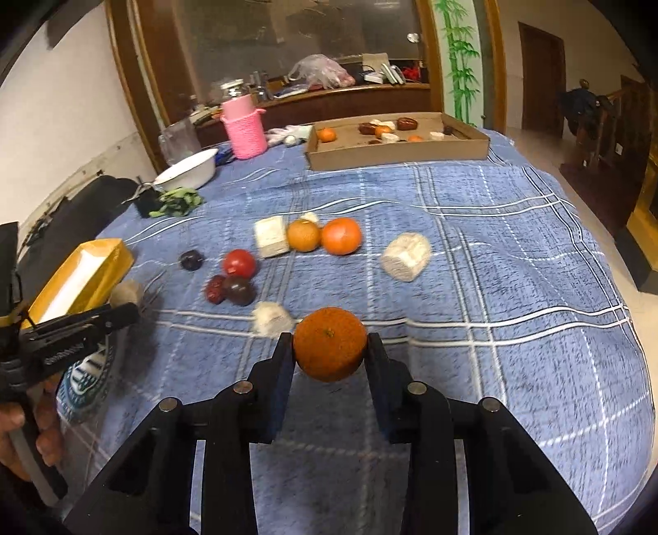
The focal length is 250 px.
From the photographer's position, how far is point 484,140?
30.0 cm

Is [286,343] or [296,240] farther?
[296,240]

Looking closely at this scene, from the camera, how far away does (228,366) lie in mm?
161

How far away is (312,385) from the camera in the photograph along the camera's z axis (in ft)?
0.468

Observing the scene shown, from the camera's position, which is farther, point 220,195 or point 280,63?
point 280,63

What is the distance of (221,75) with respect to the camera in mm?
874

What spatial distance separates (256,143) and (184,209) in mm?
232

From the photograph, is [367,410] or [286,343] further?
[367,410]

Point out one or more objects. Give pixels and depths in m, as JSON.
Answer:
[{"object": "pale cut block", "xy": [269, 238], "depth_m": 0.219}, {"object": "red tomato", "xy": [239, 263], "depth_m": 0.207}, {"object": "red date", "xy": [214, 289], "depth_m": 0.203}, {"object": "pink knitted holder", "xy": [243, 131], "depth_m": 0.451}, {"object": "cardboard box", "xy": [394, 154], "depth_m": 0.330}, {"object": "dark plum", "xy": [239, 290], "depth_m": 0.191}]

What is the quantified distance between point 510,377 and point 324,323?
0.119m

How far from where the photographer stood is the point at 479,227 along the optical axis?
0.708 feet

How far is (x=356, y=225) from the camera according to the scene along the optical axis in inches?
8.23

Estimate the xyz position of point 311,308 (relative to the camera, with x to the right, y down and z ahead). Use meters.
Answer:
(-0.011, 0.025, 0.186)

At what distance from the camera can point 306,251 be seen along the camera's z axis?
8.94 inches

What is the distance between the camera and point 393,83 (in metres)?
0.649

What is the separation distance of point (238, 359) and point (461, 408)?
146mm

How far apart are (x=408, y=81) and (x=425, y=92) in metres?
0.076

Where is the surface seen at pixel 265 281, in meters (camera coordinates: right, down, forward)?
(-0.054, 0.006, 0.217)
